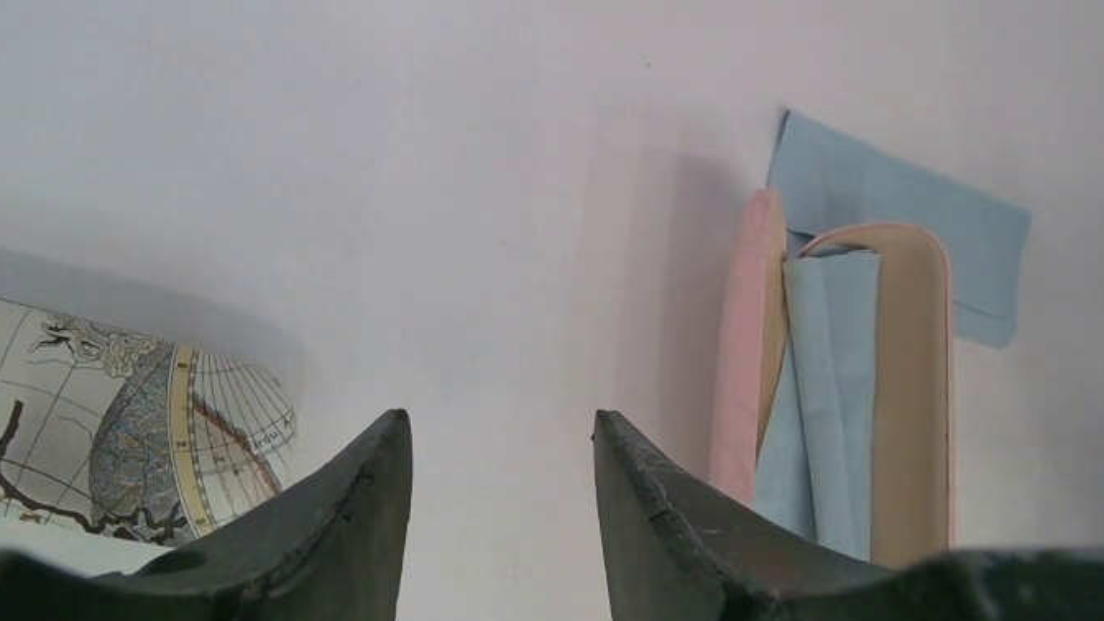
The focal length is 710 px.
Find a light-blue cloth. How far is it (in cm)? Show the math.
Position in the image: (812, 490)
Edge pixels: (774, 402), (872, 406)
Size in the image = √((872 - 774)² + (406 - 402)²) = 98 px
True size ≈ 3.7 cm
Depth = focal length · true size / size in the image = 710 · 3.7 / 98 = 26.8 cm
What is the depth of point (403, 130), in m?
0.282
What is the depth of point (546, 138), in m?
0.296
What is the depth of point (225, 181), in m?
0.261
